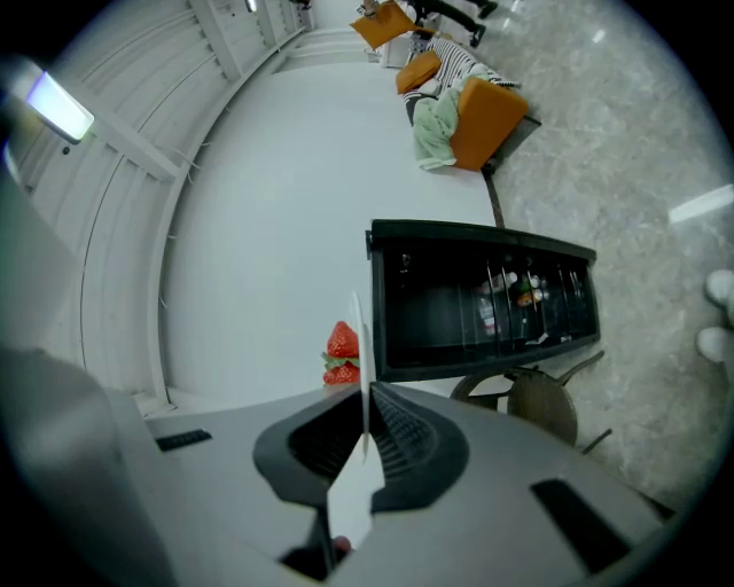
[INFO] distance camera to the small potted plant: No small potted plant in this image
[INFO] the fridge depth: 72 centimeters
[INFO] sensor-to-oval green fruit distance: Not in view
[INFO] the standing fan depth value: No standing fan in this image
